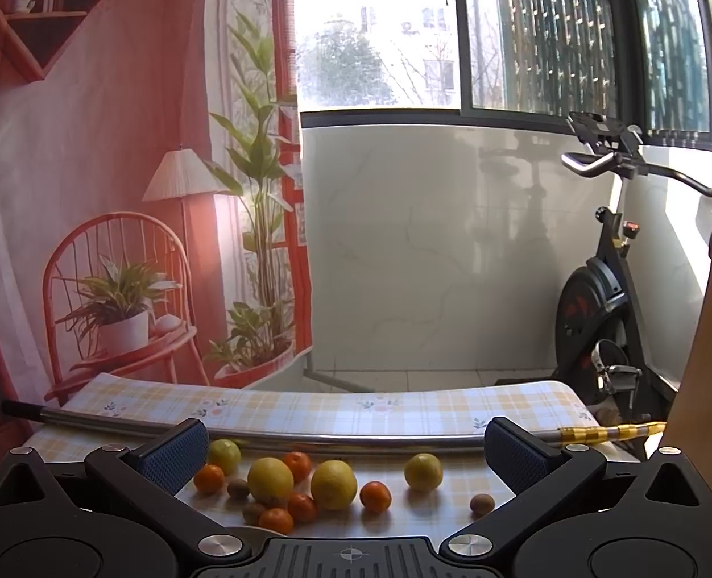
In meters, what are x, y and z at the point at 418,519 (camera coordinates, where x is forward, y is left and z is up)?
(0.427, -0.073, -0.259)

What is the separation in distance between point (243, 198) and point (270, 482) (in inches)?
35.92

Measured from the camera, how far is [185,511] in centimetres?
6.3

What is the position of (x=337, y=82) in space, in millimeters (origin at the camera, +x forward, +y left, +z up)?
(1540, 69, 818)

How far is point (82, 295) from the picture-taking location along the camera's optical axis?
0.801 meters

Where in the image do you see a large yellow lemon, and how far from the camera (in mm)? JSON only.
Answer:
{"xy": [332, 484], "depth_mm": 435}

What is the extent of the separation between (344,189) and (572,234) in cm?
90.8

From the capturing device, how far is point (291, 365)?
1481 millimetres

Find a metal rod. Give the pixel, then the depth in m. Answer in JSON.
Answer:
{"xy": [309, 439], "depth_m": 0.542}

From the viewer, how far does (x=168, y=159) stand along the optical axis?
0.941 metres

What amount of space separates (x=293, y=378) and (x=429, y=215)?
0.783 metres

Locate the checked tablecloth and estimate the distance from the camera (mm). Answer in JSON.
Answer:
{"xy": [343, 410], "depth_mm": 659}

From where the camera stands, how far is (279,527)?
0.395 meters

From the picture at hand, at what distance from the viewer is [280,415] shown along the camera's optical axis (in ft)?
2.111

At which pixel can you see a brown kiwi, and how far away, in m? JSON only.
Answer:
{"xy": [481, 503], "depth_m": 0.427}

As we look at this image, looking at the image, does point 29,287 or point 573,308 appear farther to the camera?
point 573,308

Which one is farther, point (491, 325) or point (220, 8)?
point (491, 325)

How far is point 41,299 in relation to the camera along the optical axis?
0.713 metres

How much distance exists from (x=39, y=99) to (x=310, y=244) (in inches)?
43.06

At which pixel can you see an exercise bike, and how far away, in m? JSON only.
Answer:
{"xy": [601, 316], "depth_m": 1.098}

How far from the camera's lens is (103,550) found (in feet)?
0.153

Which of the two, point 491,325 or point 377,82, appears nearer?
point 377,82
